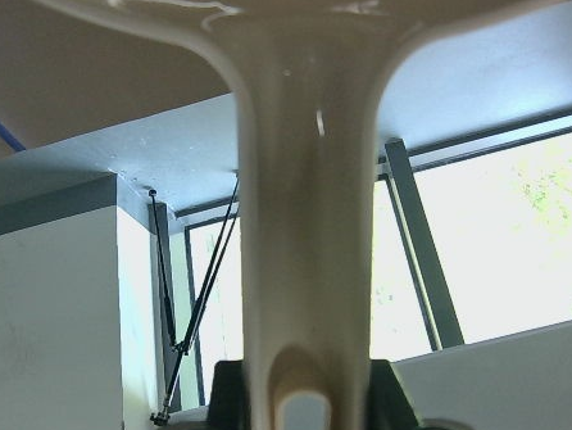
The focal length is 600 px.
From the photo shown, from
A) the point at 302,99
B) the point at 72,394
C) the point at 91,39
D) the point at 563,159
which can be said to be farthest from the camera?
the point at 563,159

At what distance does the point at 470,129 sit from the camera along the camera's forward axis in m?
1.926

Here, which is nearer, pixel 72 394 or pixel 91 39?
pixel 91 39

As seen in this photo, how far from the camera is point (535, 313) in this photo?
183.1 centimetres

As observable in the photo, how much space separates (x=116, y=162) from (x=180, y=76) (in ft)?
4.653

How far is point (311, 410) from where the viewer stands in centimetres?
18.1

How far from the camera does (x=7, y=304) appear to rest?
177.7 cm

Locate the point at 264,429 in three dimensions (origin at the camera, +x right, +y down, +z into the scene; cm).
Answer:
(-0.5, 5.1, 14.1)

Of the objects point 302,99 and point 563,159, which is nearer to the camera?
point 302,99

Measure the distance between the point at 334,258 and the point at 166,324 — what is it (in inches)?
72.63

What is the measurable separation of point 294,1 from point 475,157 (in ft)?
6.622

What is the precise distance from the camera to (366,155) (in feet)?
0.447

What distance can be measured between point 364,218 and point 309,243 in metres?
0.014

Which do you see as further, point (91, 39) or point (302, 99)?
point (91, 39)

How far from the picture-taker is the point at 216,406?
0.125 meters

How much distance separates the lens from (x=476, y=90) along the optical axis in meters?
1.763

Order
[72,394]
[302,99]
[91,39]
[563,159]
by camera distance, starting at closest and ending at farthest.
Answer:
[302,99] < [91,39] < [72,394] < [563,159]

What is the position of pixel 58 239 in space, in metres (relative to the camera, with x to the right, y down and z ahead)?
(-0.703, 0.075, 1.824)

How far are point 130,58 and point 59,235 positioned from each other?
151.2 cm

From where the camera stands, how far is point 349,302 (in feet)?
0.450

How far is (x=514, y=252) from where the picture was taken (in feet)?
6.287

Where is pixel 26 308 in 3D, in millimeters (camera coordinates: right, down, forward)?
(-778, 280, 1756)
